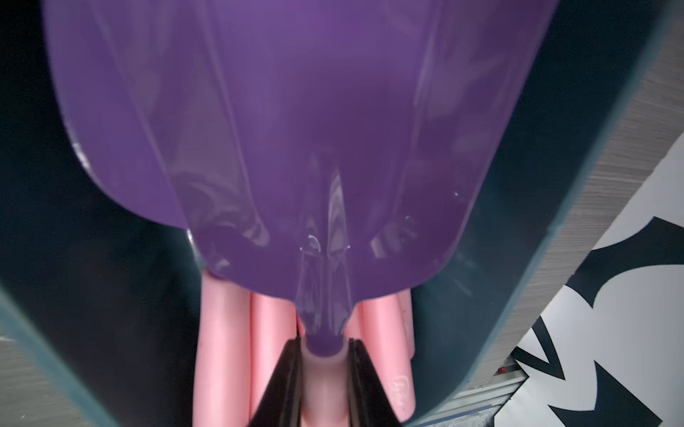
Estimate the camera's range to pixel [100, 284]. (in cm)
7.7 centimeters
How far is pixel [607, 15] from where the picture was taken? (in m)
0.065 meters
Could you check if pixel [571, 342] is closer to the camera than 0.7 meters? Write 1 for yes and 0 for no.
1
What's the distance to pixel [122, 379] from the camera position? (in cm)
8.4 centimeters
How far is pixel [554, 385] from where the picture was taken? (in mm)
350 millimeters
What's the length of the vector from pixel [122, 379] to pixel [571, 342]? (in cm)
49.1 centimeters
